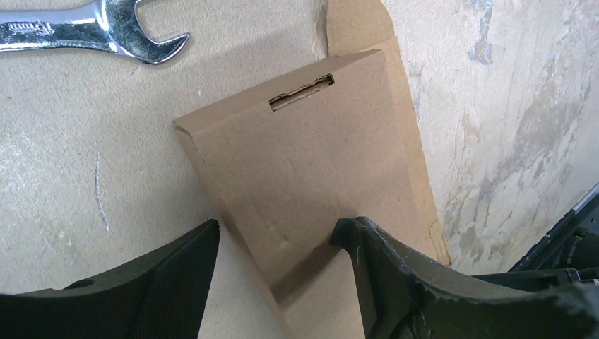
(1) What's farther from the viewpoint: the spot at pixel [383, 320] or the spot at pixel [421, 134]? Tell me briefly.
Solution: The spot at pixel [421, 134], it's more distant.
(2) Estimate the camera's range to the spot at pixel [394, 60]. A rough figure will do. Tell me briefly.
Solution: The spot at pixel [394, 60] sits about 199 mm away.
(3) How far apart are the spot at pixel [212, 232] and the spot at pixel [210, 56] in real space, point to point? A rough figure will do. Tell me briefly.
Solution: I get 85 mm.
